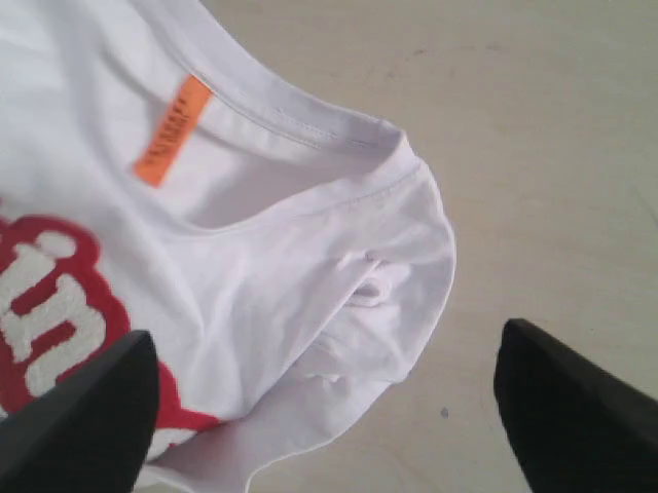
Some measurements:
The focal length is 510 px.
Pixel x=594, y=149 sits 0.318 metres from the camera.
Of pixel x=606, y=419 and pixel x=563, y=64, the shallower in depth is pixel x=606, y=419.
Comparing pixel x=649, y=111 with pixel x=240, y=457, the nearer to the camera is pixel x=240, y=457.
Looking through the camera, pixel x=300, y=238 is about 0.305 metres away.
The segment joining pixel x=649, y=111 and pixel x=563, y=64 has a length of 0.062 metres.
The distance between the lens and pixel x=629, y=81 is 0.333 metres.
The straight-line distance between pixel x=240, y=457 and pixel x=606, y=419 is 0.237 metres.
